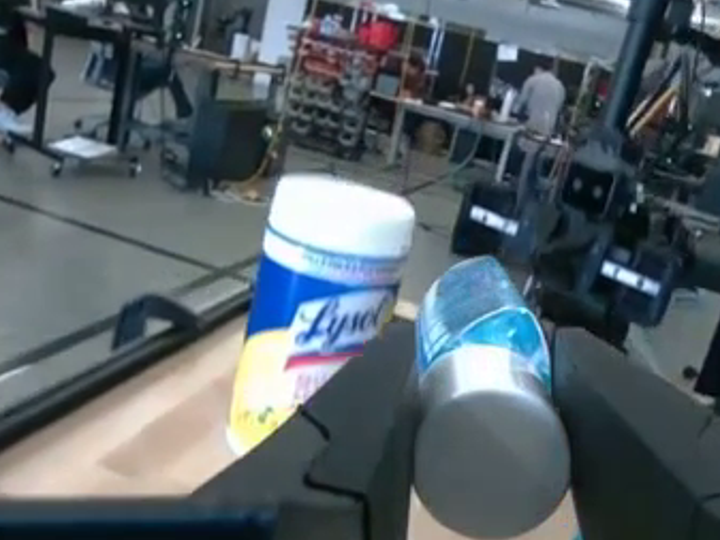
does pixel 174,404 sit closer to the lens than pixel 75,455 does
No.

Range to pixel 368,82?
541.2 cm.

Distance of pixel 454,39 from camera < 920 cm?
Yes.

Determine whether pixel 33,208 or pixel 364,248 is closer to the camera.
Pixel 364,248.

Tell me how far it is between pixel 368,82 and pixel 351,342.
514.6 cm.

